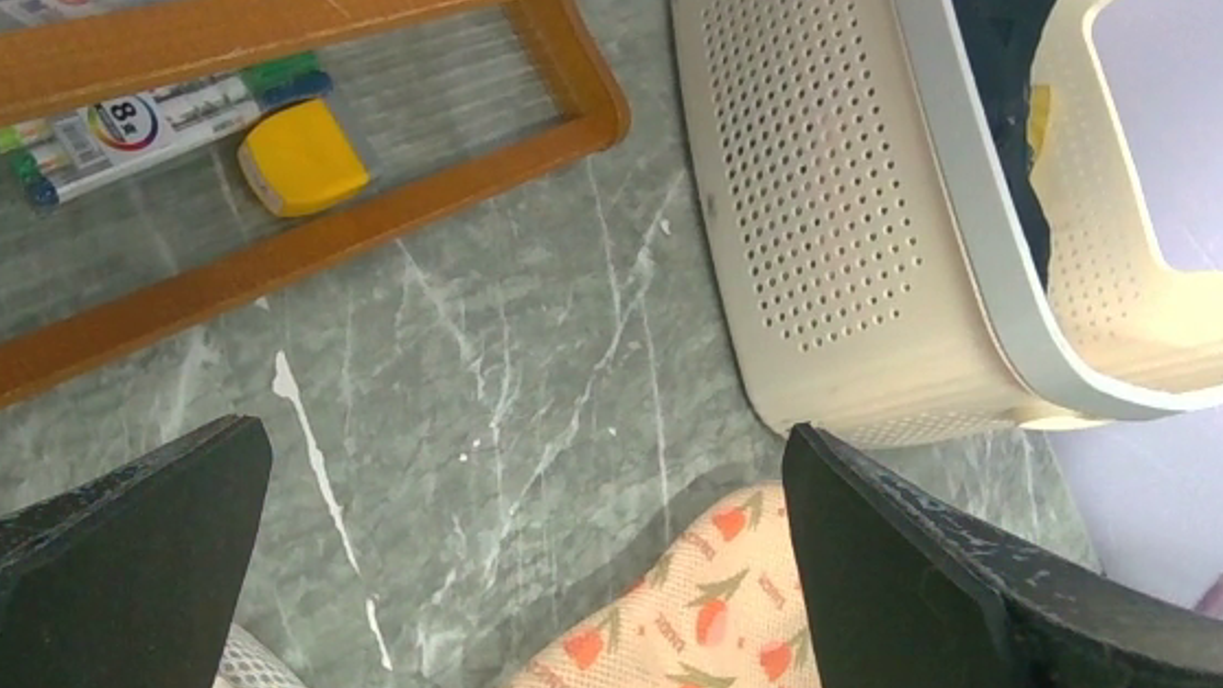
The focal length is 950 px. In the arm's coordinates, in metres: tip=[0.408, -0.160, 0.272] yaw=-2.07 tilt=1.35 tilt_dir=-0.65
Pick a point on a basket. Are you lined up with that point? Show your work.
Basket: at (908, 342)
Going straight down, the gripper lands at: (148, 610)
Offset right in the picture: about 0.308 m
Offset up in the picture: about 0.142 m
Picture right, in the arm's axes = (cos(yaw), sin(yaw)) = (cos(-2.07), sin(-2.07)) = (-0.479, -0.878)
Picture up, in the arm's axes = (-sin(yaw), cos(yaw)) = (0.878, -0.479)
Move = offset right * picture right + offset up * picture up = 0.308 * (-0.479, -0.878) + 0.142 * (0.878, -0.479) = (-0.023, -0.338) m
Goal = tip + move = (0.408, -0.160) + (-0.023, -0.338) = (0.385, -0.498) m
Length of the move = sqrt((-0.023)^2 + (-0.338)^2) = 0.339 m
Lined up (within 0.02 m)? 0.339 >= 0.02, so no
